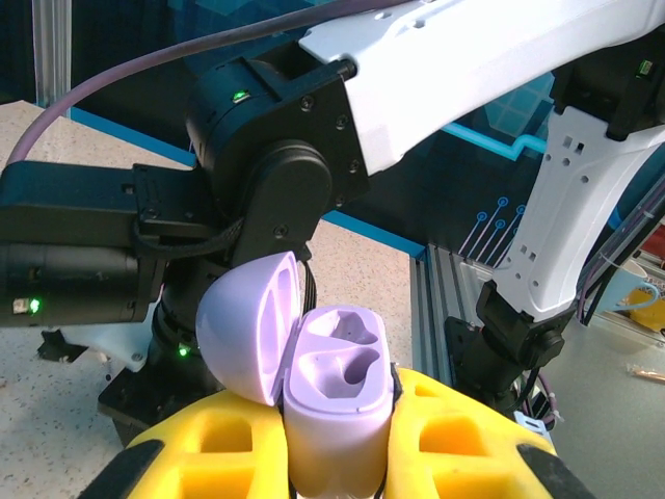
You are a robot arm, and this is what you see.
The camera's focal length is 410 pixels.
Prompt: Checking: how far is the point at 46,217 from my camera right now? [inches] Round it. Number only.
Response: 6

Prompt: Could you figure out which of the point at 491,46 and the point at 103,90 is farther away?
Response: point at 103,90

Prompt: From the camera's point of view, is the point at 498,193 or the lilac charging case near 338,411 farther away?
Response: point at 498,193

